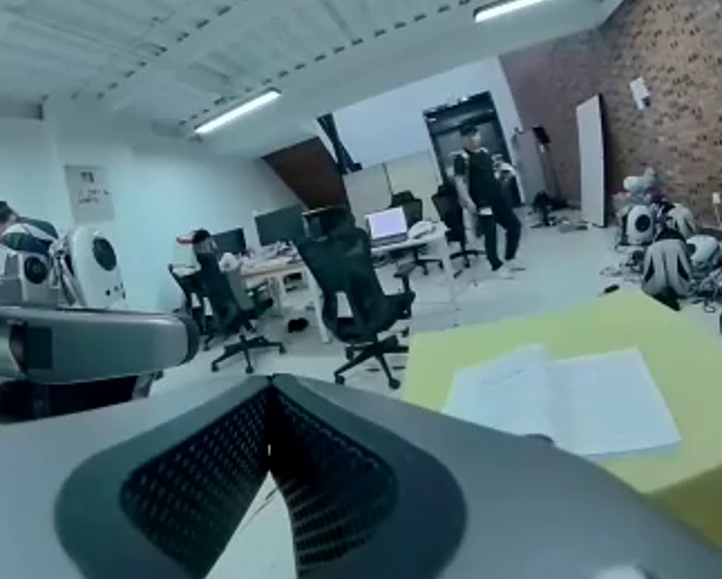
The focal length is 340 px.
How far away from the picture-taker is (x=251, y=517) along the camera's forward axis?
50.06 inches

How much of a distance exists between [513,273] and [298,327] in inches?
92.53

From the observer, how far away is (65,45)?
1492 mm

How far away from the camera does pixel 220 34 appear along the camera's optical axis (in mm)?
2040

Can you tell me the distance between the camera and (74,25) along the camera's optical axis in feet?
4.445

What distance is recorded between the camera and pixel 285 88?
3.721 meters

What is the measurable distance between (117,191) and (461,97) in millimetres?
5916

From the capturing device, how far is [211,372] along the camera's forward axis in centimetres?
280.0

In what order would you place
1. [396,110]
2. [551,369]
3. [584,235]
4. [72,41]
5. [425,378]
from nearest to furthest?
[551,369]
[425,378]
[72,41]
[584,235]
[396,110]

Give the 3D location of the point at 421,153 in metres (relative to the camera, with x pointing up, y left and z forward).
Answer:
(2.210, -1.072, 5.419)

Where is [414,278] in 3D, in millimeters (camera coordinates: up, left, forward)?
(135, -690, 4474)

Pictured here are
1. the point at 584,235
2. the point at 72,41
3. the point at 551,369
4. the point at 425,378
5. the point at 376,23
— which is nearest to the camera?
the point at 551,369

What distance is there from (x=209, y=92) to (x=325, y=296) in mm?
2812

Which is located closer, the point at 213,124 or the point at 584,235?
the point at 213,124

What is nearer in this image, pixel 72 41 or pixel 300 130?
pixel 72 41

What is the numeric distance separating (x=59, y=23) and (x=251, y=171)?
3972 millimetres

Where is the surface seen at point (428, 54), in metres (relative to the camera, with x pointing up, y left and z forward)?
(2.731, -0.941, 3.521)

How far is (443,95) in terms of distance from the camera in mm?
5647

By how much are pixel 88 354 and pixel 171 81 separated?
12.460ft

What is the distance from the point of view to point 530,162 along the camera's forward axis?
649.6 cm

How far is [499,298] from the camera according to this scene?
3099mm

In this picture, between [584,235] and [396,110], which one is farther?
[396,110]

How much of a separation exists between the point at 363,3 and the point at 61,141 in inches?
125.01
